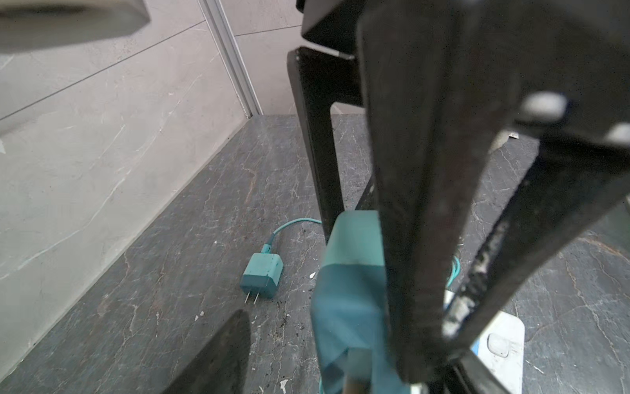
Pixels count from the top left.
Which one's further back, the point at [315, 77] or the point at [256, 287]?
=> the point at [256, 287]
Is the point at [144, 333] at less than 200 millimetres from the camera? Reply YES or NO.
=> NO
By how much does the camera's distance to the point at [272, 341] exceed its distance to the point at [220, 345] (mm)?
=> about 227 millimetres
